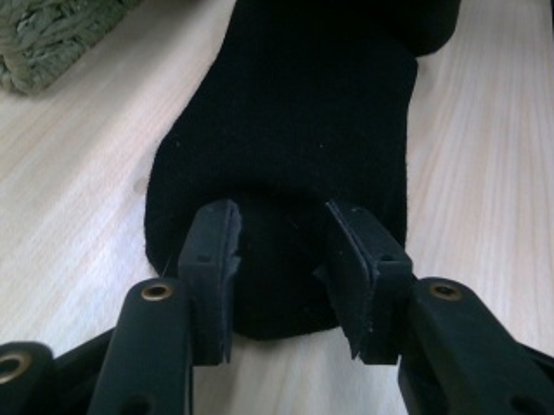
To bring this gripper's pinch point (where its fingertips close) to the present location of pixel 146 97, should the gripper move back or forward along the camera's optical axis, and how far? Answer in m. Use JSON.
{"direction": "forward", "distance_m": 0.023}

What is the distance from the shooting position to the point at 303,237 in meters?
0.091

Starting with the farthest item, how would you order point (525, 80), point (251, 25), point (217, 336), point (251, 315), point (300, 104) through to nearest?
1. point (525, 80)
2. point (251, 25)
3. point (300, 104)
4. point (251, 315)
5. point (217, 336)

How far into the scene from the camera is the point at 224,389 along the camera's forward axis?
0.097 metres

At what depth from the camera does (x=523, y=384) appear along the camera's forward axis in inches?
1.99

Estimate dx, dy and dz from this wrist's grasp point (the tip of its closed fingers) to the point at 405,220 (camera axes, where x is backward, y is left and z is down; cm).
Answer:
(0.0, -3.8, -0.4)

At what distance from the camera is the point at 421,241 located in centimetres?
13.6

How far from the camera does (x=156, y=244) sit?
8.9cm

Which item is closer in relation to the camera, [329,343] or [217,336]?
[217,336]

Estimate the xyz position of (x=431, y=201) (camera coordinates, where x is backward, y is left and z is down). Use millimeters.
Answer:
(-147, -58, -2)

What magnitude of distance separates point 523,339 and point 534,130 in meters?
0.105

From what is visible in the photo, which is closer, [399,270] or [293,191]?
[399,270]

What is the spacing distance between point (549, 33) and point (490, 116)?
0.101 metres

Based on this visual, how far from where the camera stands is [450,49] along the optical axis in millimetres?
202

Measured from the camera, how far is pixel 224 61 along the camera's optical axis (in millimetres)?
116

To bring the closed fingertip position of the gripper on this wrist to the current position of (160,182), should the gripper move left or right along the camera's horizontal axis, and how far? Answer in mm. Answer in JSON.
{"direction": "left", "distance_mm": 30}

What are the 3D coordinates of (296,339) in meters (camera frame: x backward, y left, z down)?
(-0.108, -0.005, 0.038)

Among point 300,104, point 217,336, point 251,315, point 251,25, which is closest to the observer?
point 217,336

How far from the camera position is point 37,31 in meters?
0.113

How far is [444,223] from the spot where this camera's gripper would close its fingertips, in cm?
6.8

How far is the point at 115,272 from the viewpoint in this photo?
104mm

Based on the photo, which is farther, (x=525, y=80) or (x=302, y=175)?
(x=525, y=80)

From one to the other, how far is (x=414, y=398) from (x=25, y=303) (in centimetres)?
9.5

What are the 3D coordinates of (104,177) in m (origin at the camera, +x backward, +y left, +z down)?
(-0.117, 0.056, -0.010)

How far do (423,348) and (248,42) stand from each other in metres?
0.104

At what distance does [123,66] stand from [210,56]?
36mm

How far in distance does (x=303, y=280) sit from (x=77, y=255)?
0.065 metres
